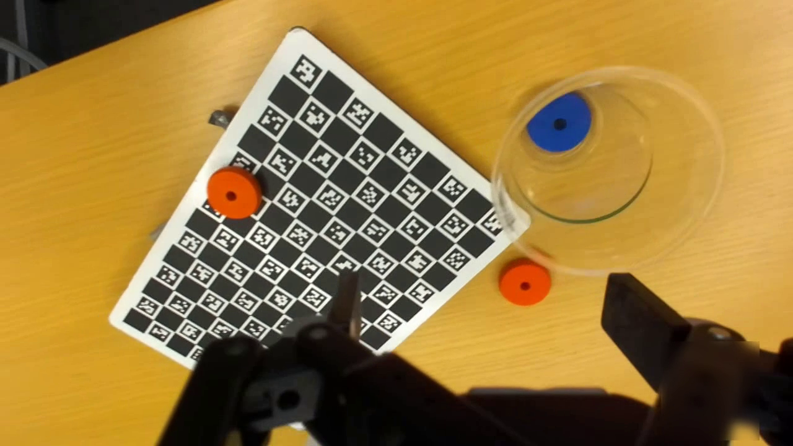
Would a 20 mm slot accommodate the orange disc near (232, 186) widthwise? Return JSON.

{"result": false}

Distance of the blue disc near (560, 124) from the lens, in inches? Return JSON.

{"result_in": 11.1}

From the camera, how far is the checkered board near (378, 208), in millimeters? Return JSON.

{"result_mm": 319}

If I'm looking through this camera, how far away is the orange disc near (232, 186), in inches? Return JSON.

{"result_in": 12.1}

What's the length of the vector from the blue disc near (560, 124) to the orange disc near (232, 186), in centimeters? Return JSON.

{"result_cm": 21.8}

